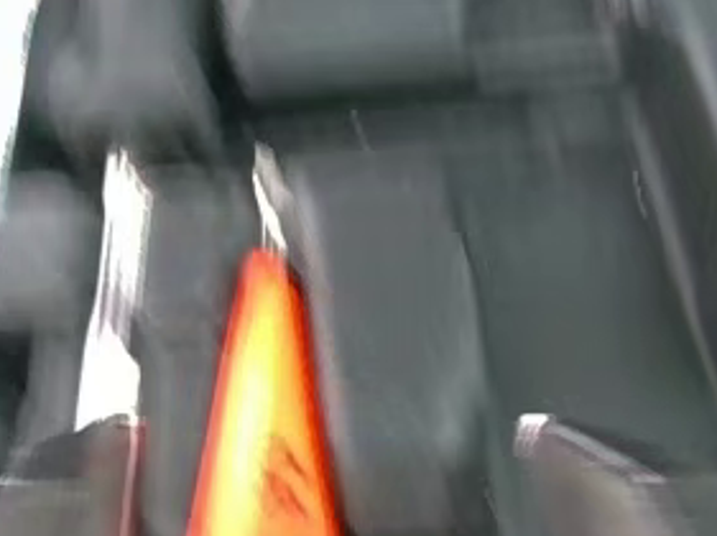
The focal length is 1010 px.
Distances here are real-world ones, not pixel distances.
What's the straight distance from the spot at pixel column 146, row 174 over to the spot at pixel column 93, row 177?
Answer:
0.8 centimetres
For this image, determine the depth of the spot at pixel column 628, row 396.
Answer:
12.8 centimetres
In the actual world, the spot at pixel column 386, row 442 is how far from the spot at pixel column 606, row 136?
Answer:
6.3 centimetres
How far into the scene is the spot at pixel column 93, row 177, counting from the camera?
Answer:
14.0 centimetres
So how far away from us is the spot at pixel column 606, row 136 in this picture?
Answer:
15.0 centimetres
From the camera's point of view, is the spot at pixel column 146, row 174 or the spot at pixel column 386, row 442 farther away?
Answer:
the spot at pixel column 146, row 174
